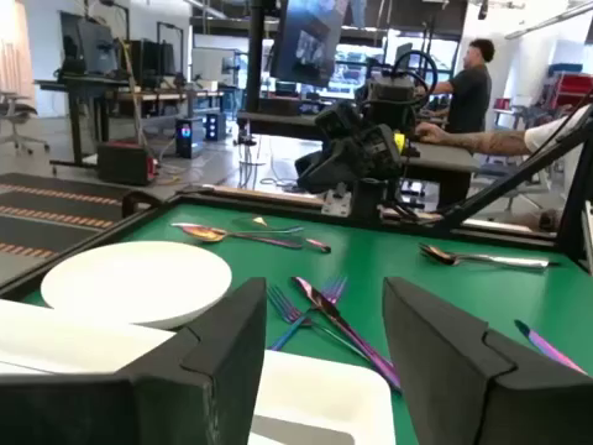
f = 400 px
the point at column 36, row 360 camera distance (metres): 0.325
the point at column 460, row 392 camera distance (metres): 0.068
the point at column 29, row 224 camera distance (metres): 2.994
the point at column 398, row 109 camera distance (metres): 0.593
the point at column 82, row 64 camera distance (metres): 4.141
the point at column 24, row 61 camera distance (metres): 4.971
